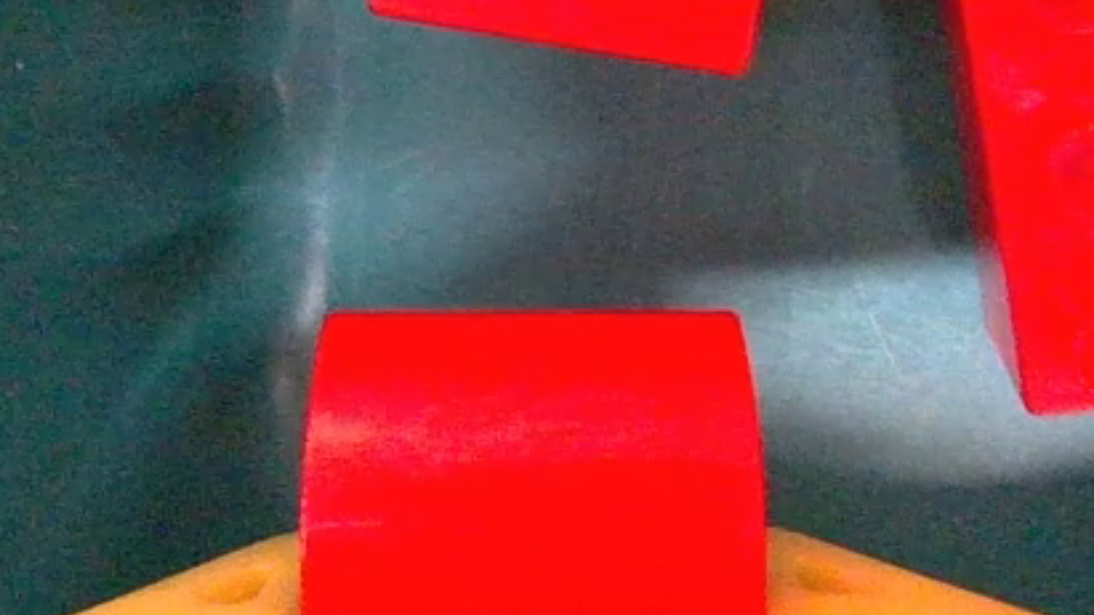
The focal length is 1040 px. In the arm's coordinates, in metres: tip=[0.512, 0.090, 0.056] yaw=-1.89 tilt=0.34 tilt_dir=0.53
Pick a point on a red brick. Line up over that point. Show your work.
Red brick: at (531, 453)
Going straight down, the gripper lands at: (529, 581)
Gap right in the picture ≈ 0.005 m
Gap up in the picture ≈ 0.021 m
Picture right, in the arm's axes = (cos(yaw), sin(yaw)) = (cos(-1.89), sin(-1.89)) = (-0.314, -0.949)
Picture up, in the arm's axes = (-sin(yaw), cos(yaw)) = (0.949, -0.314)
Move = gap right * picture right + gap up * picture up = 0.005 * (-0.314, -0.949) + 0.021 * (0.949, -0.314) = (0.018, -0.011) m
Target = tip + move = (0.512, 0.090) + (0.018, -0.011) = (0.530, 0.079) m
Distance to move = sqrt(0.018^2 + (-0.011)^2) = 0.021 m
Lined up before the move (within 0.02 m)? 0.021 >= 0.02, so no
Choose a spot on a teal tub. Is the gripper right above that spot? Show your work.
Teal tub: at (3, 81)
Going straight down, the gripper lands at: (529, 581)
Gap right in the picture ≈ -0.040 m
Gap up in the picture ≈ 0.046 m
Picture right, in the arm's axes = (cos(yaw), sin(yaw)) = (cos(-1.89), sin(-1.89)) = (-0.314, -0.949)
Picture up, in the arm's axes = (-sin(yaw), cos(yaw)) = (0.949, -0.314)
Move = gap right * picture right + gap up * picture up = -0.040 * (-0.314, -0.949) + 0.046 * (0.949, -0.314) = (0.056, 0.024) m
Target = tip + move = (0.512, 0.090) + (0.056, 0.024) = (0.568, 0.114) m
Distance to move = sqrt(0.056^2 + 0.024^2) = 0.061 m
Lined up (within 0.02 m)? 0.061 >= 0.02, so no
